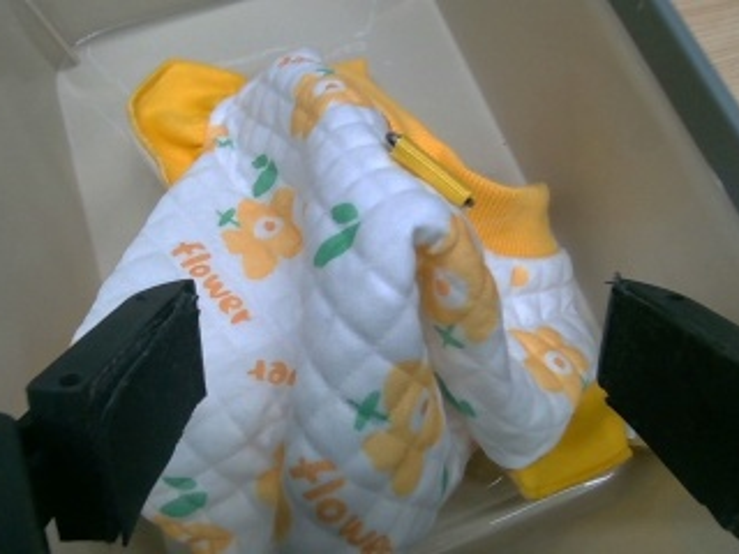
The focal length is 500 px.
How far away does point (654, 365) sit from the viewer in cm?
8.3

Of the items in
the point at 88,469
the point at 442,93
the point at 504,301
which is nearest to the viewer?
the point at 88,469

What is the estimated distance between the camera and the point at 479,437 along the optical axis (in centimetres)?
13.5

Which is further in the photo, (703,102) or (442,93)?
(442,93)

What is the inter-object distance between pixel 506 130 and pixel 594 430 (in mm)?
122

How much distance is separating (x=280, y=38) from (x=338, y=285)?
173 millimetres

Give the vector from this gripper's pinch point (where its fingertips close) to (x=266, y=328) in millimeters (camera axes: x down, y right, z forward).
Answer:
(7, -33, 22)

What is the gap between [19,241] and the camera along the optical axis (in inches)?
5.74

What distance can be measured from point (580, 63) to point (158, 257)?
142 millimetres

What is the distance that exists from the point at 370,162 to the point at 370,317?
0.117 ft

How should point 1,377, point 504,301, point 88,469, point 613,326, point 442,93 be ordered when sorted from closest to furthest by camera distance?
point 88,469, point 613,326, point 1,377, point 504,301, point 442,93

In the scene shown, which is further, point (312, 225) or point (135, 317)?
point (312, 225)

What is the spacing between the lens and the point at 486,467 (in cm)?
17.5

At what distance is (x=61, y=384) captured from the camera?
0.062 m

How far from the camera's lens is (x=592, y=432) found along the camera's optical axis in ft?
0.549

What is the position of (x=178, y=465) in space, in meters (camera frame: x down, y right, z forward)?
(0.046, -0.046, 0.119)

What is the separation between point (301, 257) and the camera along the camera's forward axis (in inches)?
5.85

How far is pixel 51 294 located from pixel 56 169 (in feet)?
0.200

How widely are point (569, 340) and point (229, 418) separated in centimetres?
10.7

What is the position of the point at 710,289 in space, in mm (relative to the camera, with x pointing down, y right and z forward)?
(3, 93, 140)

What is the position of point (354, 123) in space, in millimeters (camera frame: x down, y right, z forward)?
(-37, -4, 121)

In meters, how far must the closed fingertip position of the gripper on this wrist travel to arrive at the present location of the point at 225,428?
0.050

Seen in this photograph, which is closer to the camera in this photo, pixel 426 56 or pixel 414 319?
pixel 414 319

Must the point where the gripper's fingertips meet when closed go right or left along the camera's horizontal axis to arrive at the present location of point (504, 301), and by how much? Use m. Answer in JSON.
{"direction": "right", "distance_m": 0.037}

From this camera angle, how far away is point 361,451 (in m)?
0.095

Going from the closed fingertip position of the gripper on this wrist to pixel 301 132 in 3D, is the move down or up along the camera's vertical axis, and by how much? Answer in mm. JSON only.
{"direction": "up", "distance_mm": 48}

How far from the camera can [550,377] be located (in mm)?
142
